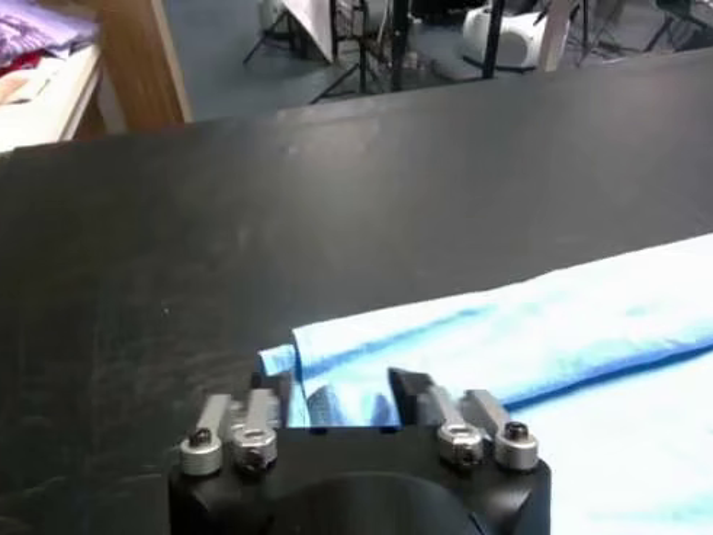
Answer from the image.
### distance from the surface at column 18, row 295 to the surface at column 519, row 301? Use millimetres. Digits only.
337

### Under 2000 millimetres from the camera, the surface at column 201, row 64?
Nope

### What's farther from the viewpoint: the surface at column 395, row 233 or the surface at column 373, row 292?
surface at column 395, row 233

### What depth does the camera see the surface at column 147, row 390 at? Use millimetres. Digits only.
261

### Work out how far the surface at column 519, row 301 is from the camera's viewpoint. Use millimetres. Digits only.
290

